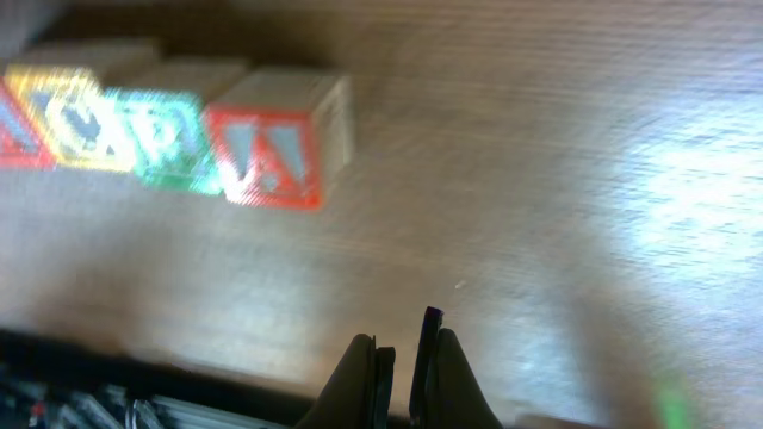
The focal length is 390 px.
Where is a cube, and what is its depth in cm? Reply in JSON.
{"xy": [279, 123], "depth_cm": 9.9}
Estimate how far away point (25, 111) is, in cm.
11.5
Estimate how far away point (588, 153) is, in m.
0.12
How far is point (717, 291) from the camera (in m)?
0.14
